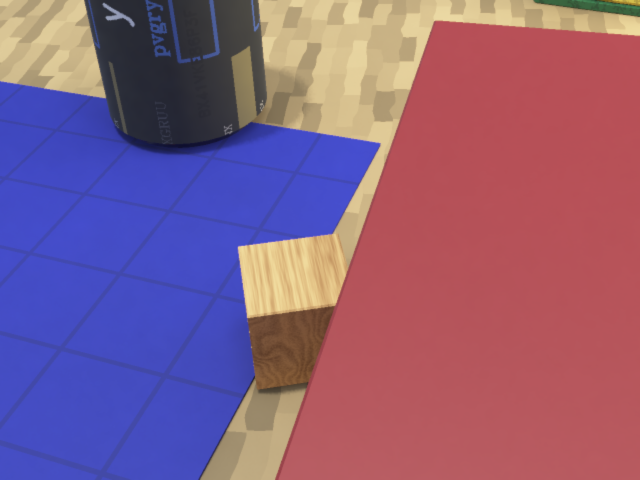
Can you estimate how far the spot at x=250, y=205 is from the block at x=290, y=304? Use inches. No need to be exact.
4

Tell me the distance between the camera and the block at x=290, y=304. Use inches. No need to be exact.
10

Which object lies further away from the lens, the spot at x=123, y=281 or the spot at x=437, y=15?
spot at x=437, y=15

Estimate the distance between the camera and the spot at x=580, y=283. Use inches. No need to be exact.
7

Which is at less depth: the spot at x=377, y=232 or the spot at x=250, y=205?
spot at x=377, y=232

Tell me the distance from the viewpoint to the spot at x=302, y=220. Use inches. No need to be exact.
14

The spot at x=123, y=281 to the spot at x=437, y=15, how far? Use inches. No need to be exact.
10

